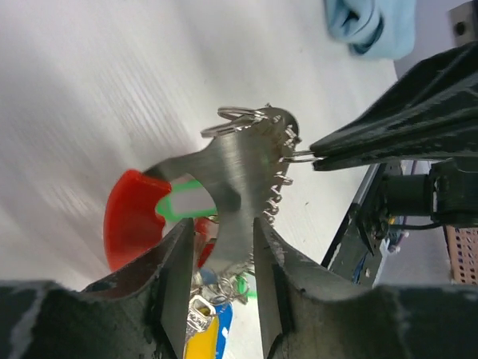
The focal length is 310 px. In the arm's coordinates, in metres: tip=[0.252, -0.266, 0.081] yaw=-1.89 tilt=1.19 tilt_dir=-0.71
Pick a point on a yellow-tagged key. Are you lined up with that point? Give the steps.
Yellow-tagged key: pixel (200, 348)
Where the gripper would land, going straight down: (222, 223)
Gap right in the picture ≈ 0.041 m (measured in the arm's xy plane; from this camera angle, the point appears left of the landing spot)
Gap up in the picture ≈ -0.083 m
Picture right, in the arm's axes = (cos(yaw), sin(yaw)) = (cos(-1.89), sin(-1.89)) = (-0.314, -0.949)
Picture up, in the arm's axes = (-sin(yaw), cos(yaw)) = (0.949, -0.314)
Move = gap right * picture right + gap up * picture up = 0.041 * (-0.314, -0.949) + (-0.083) * (0.949, -0.314) = (-0.092, -0.013) m
Target = tip + move = (0.252, -0.266) + (-0.092, -0.013) = (0.160, -0.279) m
Length of the move = sqrt((-0.092)^2 + (-0.013)^2) = 0.093 m
Lined up (within 0.02 m)? 0.093 >= 0.02, so no
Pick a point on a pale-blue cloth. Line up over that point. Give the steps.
Pale-blue cloth: pixel (374, 21)
Where the gripper would land, going straight down: (222, 223)
Gap right in the picture ≈ 0.274 m
Gap up in the picture ≈ 0.253 m
Picture right, in the arm's axes = (cos(yaw), sin(yaw)) = (cos(-1.89), sin(-1.89)) = (-0.314, -0.949)
Picture up, in the arm's axes = (-sin(yaw), cos(yaw)) = (0.949, -0.314)
Move = gap right * picture right + gap up * picture up = 0.274 * (-0.314, -0.949) + 0.253 * (0.949, -0.314) = (0.154, -0.339) m
Target = tip + move = (0.252, -0.266) + (0.154, -0.339) = (0.406, -0.605) m
Length of the move = sqrt(0.154^2 + (-0.339)^2) = 0.372 m
Lined up to begin with (within 0.02 m)? 0.372 >= 0.02, so no
